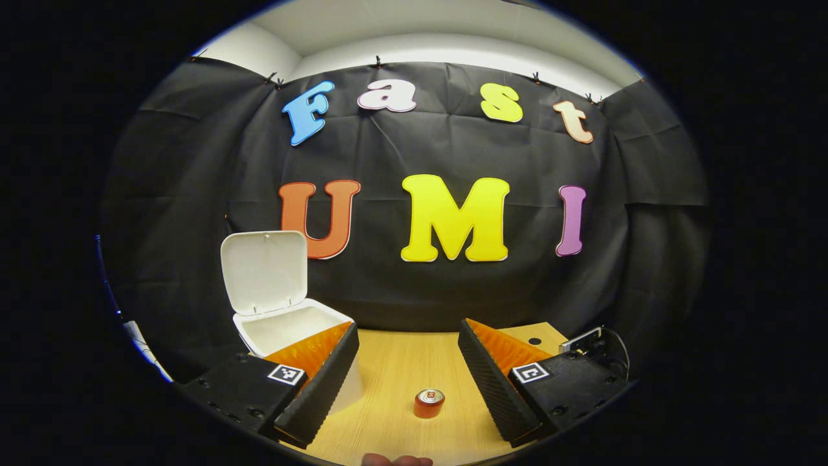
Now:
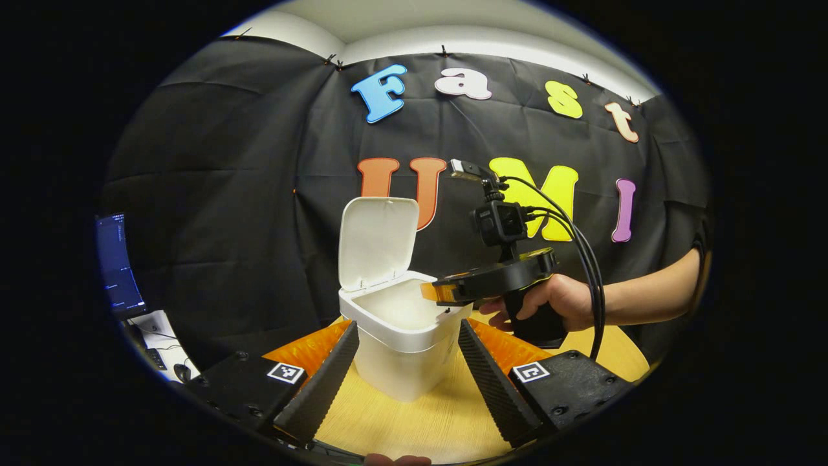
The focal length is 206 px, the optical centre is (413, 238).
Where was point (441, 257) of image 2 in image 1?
[358, 282]
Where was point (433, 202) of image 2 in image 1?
[346, 225]
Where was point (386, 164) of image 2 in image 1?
[303, 189]
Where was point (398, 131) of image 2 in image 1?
[317, 153]
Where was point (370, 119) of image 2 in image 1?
[293, 141]
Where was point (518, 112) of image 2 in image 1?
[443, 122]
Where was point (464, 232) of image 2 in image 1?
[376, 255]
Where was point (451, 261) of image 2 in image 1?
[368, 285]
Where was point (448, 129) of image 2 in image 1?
[365, 147]
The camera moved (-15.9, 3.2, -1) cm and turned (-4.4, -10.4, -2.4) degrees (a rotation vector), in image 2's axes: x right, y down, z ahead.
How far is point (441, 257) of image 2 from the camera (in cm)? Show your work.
In image 1: (358, 282)
Lens distortion: too large to triangulate
Depth ≈ 66.7 cm
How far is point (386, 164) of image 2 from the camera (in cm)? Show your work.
In image 1: (303, 189)
Lens distortion: too large to triangulate
Depth ≈ 66.7 cm
